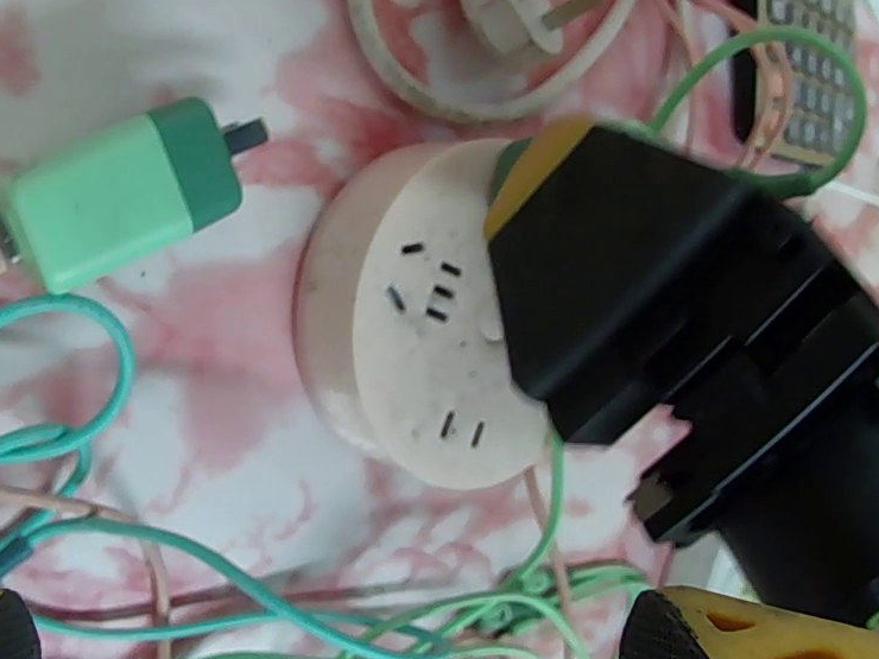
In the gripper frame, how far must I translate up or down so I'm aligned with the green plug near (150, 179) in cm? up 2.3 centimeters
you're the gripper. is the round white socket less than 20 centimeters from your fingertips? yep
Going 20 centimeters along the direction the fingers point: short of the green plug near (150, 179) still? nope
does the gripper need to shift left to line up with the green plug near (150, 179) yep
